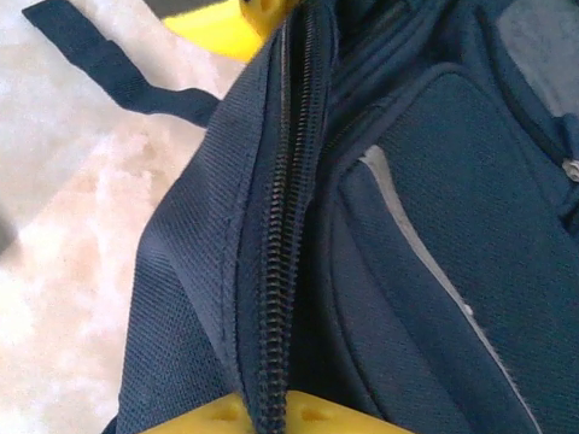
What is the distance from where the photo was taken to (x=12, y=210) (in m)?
0.235

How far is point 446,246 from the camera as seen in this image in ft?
0.553

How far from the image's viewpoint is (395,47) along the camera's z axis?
0.640 ft

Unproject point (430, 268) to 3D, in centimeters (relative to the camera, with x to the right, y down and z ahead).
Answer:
(4.6, 1.7, 16.0)

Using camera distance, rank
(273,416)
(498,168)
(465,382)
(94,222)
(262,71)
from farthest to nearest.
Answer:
(94,222)
(498,168)
(465,382)
(262,71)
(273,416)

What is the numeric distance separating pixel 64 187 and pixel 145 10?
0.397 ft

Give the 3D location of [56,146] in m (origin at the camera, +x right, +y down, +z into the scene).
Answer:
(-0.126, -0.038, 0.250)

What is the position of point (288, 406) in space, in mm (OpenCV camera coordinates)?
(0, 33, 80)

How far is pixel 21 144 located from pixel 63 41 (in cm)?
6.5

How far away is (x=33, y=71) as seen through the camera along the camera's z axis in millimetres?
256

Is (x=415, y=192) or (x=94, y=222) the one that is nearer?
(x=415, y=192)

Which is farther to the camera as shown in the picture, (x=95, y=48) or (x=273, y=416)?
(x=95, y=48)

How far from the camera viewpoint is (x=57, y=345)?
0.226 metres

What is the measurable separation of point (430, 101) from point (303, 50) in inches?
3.30

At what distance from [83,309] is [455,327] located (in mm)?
177

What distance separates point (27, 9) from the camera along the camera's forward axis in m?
0.262

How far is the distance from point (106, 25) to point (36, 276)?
5.93 inches

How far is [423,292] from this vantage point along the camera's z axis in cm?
15.6

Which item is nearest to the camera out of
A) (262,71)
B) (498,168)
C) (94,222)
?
(262,71)

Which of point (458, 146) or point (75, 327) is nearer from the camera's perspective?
point (458, 146)

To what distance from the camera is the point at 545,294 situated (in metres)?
0.199

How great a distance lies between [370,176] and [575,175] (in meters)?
0.168

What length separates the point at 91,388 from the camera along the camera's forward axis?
8.90 inches
